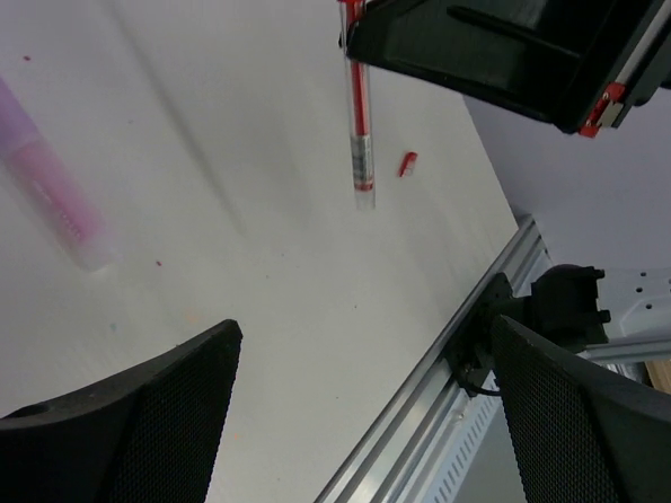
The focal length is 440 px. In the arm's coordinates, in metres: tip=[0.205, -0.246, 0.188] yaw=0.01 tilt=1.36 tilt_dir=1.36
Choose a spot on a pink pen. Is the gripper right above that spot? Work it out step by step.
Pink pen: at (43, 179)
Spot straight below the gripper: (154, 383)
Gap right in the picture ≈ -0.083 m
Gap up in the picture ≈ 0.098 m
Picture right, in the arm's axes = (cos(yaw), sin(yaw)) = (cos(0.01), sin(0.01)) = (1.000, 0.010)
Picture up, in the arm's axes = (-sin(yaw), cos(yaw)) = (-0.010, 1.000)
Move = gap right × picture right + gap up × picture up = -0.083 × (1.000, 0.010) + 0.098 × (-0.010, 1.000) = (-0.084, 0.097) m
Goal = tip + move = (0.205, -0.246) + (-0.084, 0.097) = (0.121, -0.149) m
Length of the move = √((-0.084)² + 0.097²) = 0.128 m
Lined up (within 0.02 m)? 0.128 ≥ 0.02, so no
